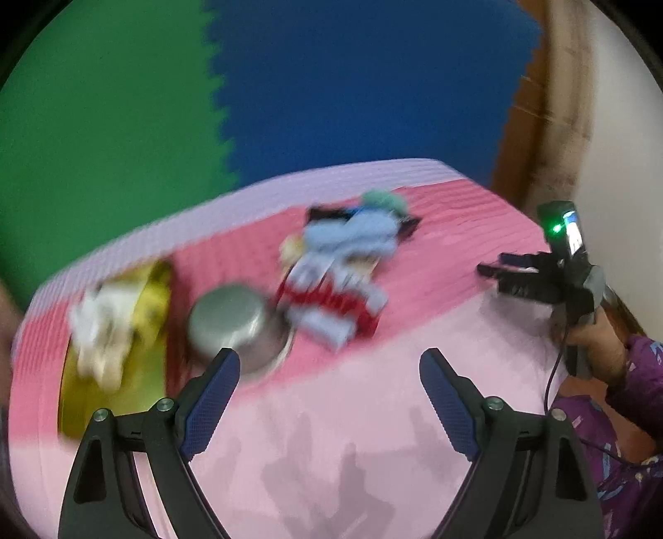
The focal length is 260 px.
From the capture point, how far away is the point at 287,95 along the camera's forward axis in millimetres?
420

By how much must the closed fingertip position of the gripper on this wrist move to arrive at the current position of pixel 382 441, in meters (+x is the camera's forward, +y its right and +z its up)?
(0.052, 0.044, -0.100)

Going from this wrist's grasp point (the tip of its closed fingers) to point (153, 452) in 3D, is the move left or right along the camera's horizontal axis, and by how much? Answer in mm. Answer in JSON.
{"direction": "left", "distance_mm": 49}

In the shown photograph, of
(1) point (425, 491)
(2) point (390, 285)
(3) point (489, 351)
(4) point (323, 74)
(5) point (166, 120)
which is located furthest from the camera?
(4) point (323, 74)

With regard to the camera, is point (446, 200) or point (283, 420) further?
point (446, 200)

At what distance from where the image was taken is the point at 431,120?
0.58 metres

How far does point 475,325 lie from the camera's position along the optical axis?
0.861 feet

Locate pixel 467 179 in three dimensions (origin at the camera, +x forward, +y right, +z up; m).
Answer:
(0.576, 0.367, 0.274)

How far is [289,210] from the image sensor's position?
0.45 meters

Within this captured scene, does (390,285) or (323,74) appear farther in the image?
(323,74)

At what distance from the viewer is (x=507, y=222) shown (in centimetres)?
42.6

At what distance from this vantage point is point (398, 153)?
2.031 feet

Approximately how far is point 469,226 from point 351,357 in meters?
0.33

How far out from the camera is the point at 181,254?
0.37 meters

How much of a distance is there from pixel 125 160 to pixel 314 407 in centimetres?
54.6

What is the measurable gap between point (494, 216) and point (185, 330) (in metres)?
0.56

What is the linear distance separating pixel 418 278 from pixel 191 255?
1.126 feet

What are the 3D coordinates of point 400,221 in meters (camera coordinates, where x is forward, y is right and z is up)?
(0.346, 0.099, 0.085)

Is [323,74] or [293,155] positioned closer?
[323,74]

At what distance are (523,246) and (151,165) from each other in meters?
0.73

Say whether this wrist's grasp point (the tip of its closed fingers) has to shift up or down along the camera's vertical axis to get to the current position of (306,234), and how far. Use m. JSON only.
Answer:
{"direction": "up", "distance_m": 0.090}

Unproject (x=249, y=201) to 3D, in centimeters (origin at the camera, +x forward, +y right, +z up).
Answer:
(47.4, -15.9, 16.0)

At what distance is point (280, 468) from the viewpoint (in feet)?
0.55

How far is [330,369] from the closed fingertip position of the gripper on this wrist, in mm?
117

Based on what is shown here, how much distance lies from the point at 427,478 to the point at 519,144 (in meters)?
1.41

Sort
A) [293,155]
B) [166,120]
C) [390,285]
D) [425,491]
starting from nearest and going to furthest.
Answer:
[425,491]
[390,285]
[166,120]
[293,155]

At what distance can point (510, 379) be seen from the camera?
0.685ft
